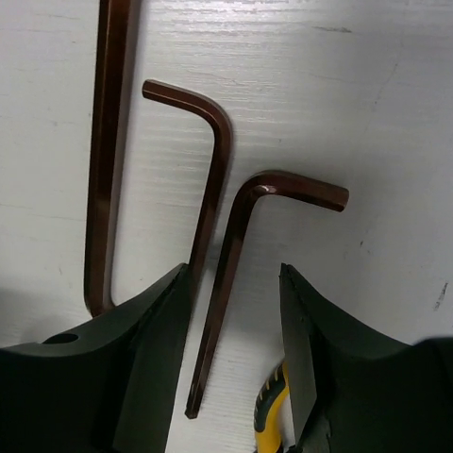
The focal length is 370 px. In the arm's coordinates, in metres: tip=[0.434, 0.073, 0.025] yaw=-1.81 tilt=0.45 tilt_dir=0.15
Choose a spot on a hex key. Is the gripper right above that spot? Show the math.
Hex key: pixel (321, 193)
Where the gripper would land: (241, 259)
Gap right in the picture ~ 0.031 m
Gap up in the picture ~ 0.033 m
Picture right, in the arm's axes = (cos(yaw), sin(yaw)) = (cos(-1.81), sin(-1.81)) = (-0.237, -0.972)
Picture up, in the arm's axes = (-sin(yaw), cos(yaw)) = (0.972, -0.237)
Move = gap right * picture right + gap up * picture up = 0.031 * (-0.237, -0.972) + 0.033 * (0.972, -0.237) = (0.025, -0.038) m
Goal = tip + move = (0.434, 0.073) + (0.025, -0.038) = (0.459, 0.035) m
Distance to move = sqrt(0.025**2 + (-0.038)**2) = 0.045 m
Lined up (within 0.02 m)? 0.045 >= 0.02, so no
